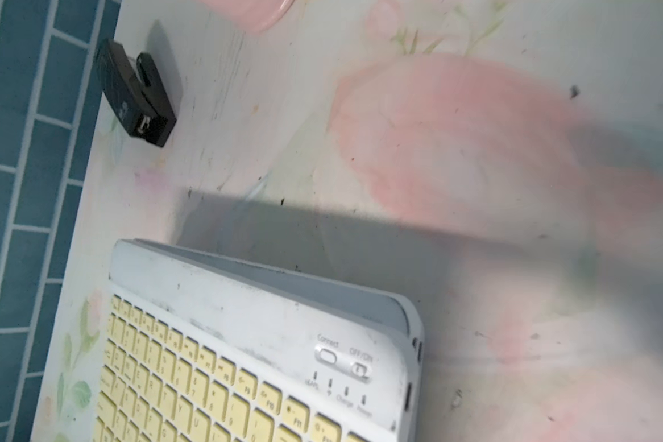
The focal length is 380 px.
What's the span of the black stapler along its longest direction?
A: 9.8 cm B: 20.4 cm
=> A: 9.8 cm
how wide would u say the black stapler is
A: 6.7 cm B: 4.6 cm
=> B: 4.6 cm
